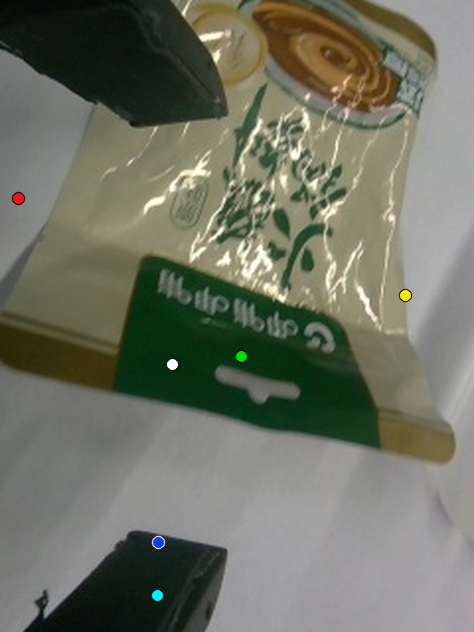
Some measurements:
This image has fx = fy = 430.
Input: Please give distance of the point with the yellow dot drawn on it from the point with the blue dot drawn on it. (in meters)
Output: ~0.138 meters
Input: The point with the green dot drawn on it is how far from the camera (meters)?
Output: ~0.117 meters
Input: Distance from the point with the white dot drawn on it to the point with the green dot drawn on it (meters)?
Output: ~0.021 meters
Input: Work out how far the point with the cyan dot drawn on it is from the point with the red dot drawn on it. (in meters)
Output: ~0.101 meters
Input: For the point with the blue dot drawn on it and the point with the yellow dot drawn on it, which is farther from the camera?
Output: the point with the yellow dot drawn on it
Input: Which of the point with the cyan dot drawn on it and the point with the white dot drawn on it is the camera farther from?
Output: the point with the white dot drawn on it
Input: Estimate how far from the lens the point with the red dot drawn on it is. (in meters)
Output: ~0.116 meters
